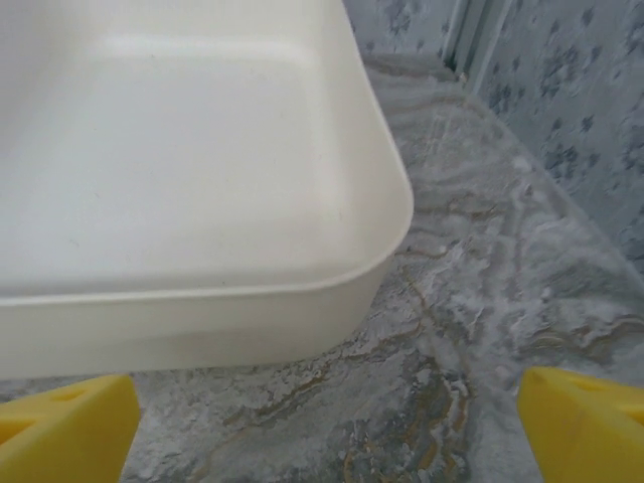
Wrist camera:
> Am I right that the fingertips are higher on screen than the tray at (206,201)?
No.
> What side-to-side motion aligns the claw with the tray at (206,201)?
Left by 76mm.
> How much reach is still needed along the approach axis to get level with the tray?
Approximately 173mm.
